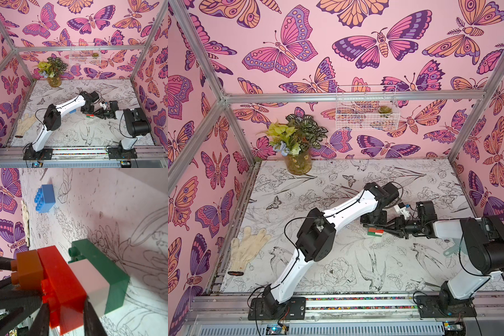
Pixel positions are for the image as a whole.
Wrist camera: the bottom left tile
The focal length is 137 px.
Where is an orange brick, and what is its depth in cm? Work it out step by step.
Pixel: (30, 271)
Opposite edges: (25, 251), (32, 289)
Size in the image = √((32 - 25)² + (289 - 251)²) = 39 px
Real size ≈ 3.3 cm
Distance from the camera = focal length × real size / size in the image = 137 × 3.3 / 39 = 11.6 cm
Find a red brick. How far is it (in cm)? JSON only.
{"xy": [61, 279], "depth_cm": 10.0}
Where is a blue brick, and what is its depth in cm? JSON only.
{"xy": [45, 197], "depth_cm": 23.0}
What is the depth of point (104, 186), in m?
0.116
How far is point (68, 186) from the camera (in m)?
0.182
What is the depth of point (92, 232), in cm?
14.4
